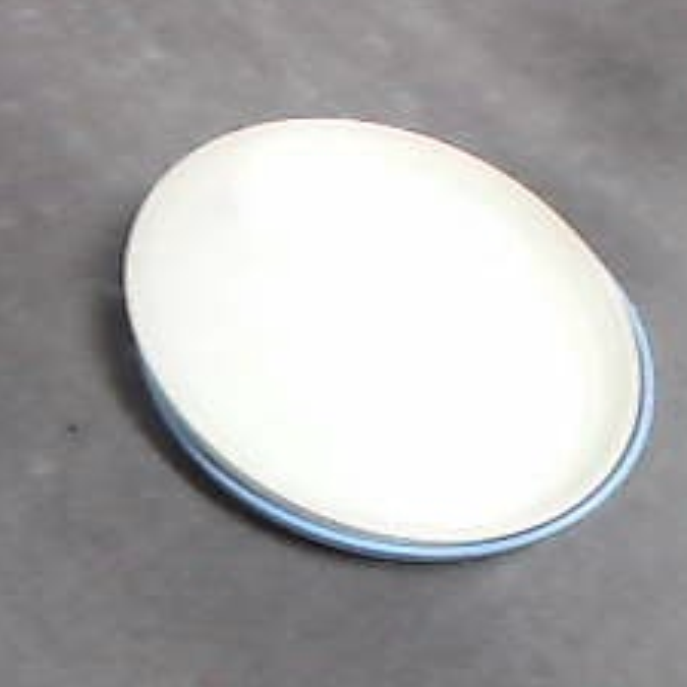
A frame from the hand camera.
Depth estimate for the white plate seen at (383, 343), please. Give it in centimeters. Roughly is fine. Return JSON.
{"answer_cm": 54}
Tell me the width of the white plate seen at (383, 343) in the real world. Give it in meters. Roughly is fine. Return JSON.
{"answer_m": 0.21}
